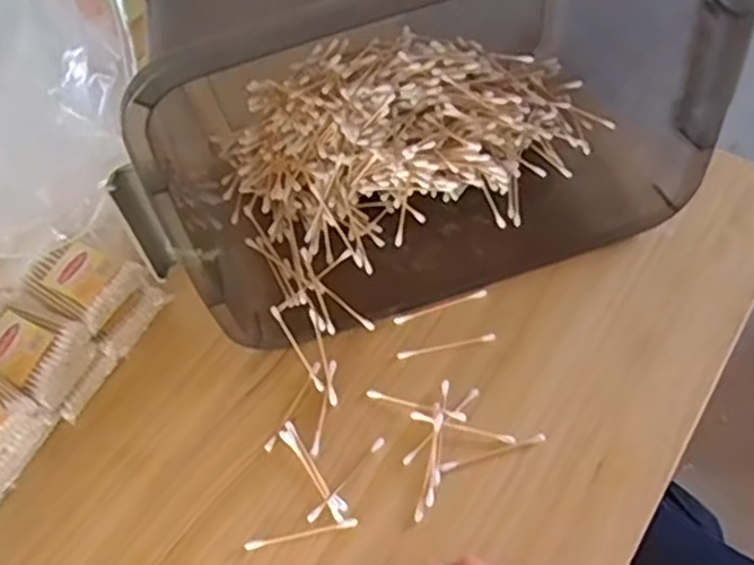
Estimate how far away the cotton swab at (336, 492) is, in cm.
49.7
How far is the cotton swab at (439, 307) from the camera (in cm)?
56.8
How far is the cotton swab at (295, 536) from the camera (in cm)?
48.2
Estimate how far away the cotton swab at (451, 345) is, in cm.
55.1
